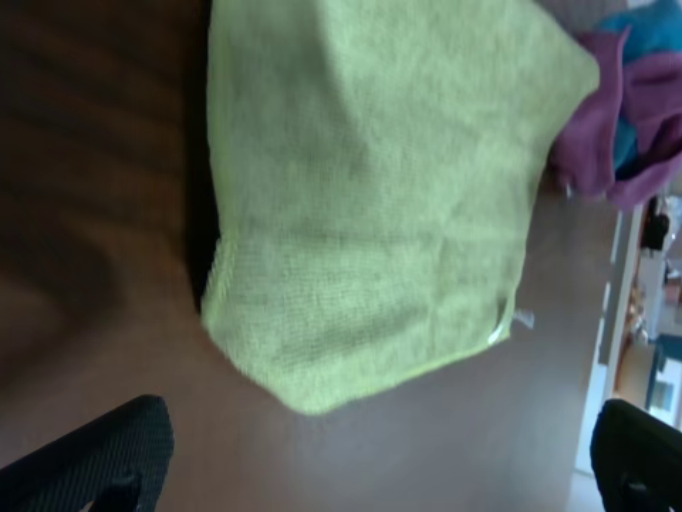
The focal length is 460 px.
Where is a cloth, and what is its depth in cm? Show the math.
Position in the image: (668, 101)
Edges: (609, 199), (660, 53)
Span in pixels = sqrt((660 - 609)^2 + (199 - 53)^2) = 155 px
Physical span: about 14.0 cm
Depth = focal length * physical span / span in pixels = 460 * 14.0 / 155 = 41.5 cm
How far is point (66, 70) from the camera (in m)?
0.097
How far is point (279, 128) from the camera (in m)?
0.141
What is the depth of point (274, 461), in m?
0.171
